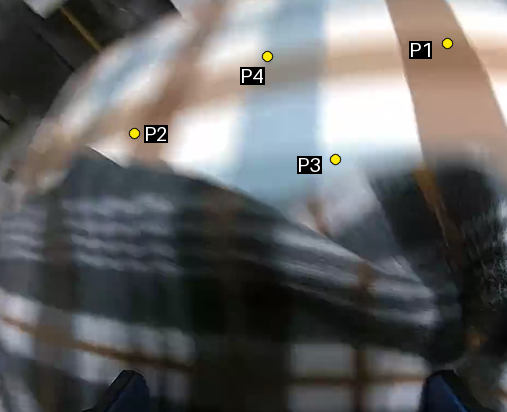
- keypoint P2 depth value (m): 0.305
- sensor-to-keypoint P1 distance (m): 0.207
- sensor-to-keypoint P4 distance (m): 0.279
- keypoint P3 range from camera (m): 0.194
